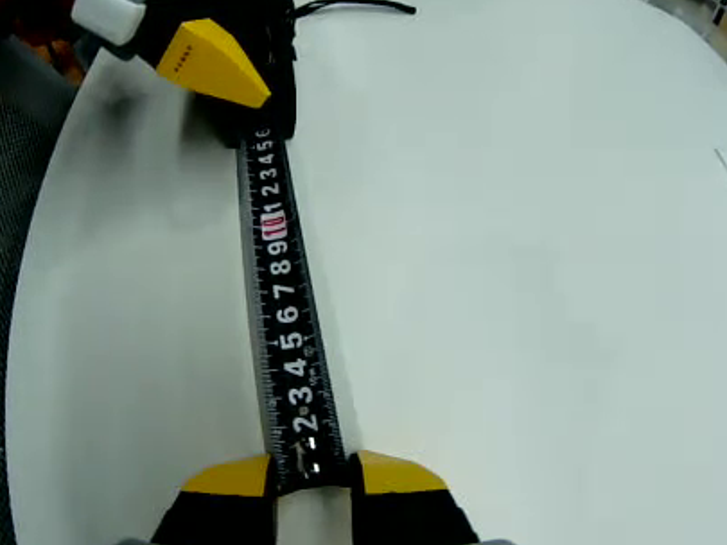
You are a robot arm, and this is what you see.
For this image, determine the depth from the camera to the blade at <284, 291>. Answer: 13.8 centimeters.
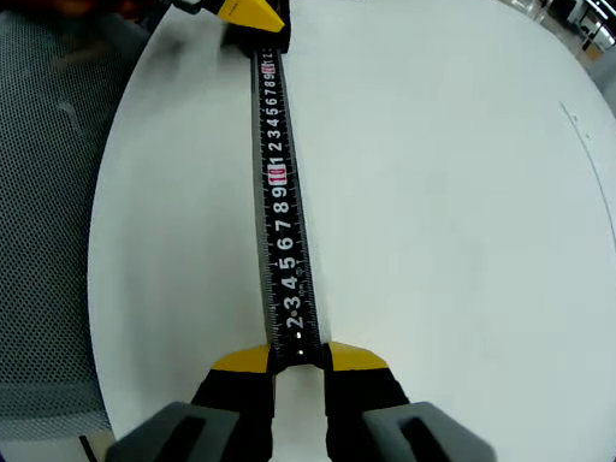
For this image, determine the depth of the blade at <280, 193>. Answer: 13.5 centimeters.
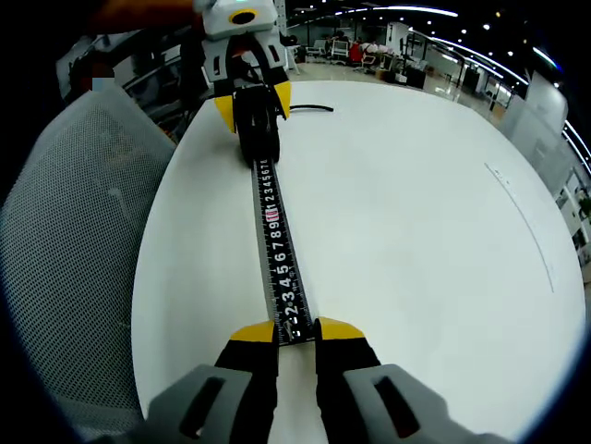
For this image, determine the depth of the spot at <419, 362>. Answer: 10.2 centimeters.
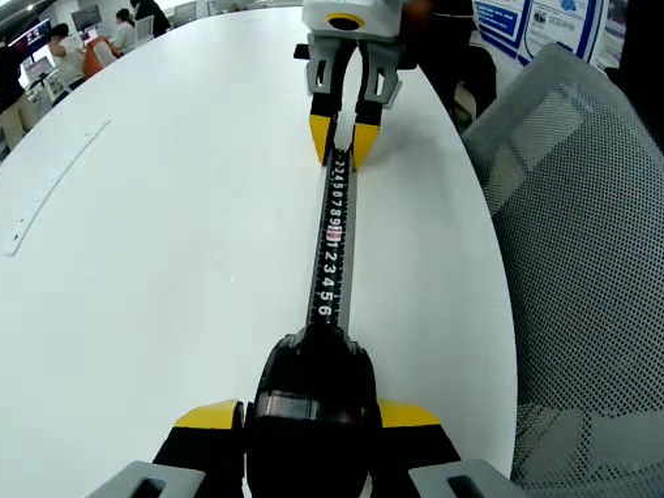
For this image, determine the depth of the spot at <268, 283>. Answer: 19.3 centimeters.
